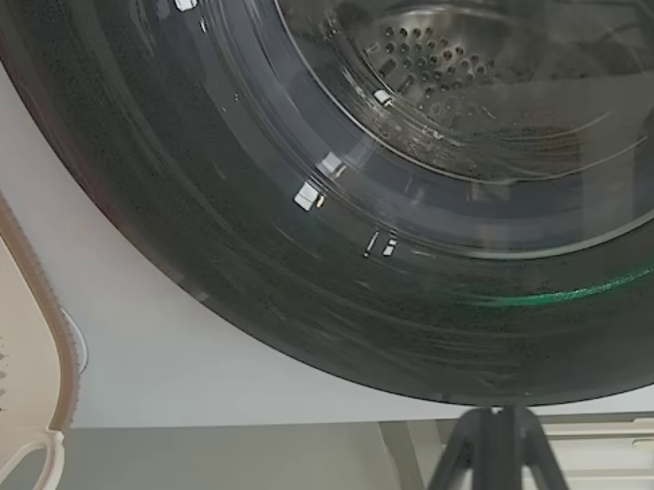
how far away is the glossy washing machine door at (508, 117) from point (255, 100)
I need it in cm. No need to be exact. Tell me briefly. Looks like 14 cm.
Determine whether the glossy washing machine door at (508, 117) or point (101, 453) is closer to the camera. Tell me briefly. The closer one is the glossy washing machine door at (508, 117).
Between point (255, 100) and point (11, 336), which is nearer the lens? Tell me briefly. It looks like point (255, 100) is nearer.
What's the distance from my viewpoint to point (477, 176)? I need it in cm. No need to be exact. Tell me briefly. Point (477, 176) sits about 39 cm away.
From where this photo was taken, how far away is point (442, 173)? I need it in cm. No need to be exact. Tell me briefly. Point (442, 173) sits about 39 cm away.
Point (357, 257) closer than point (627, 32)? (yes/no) No.
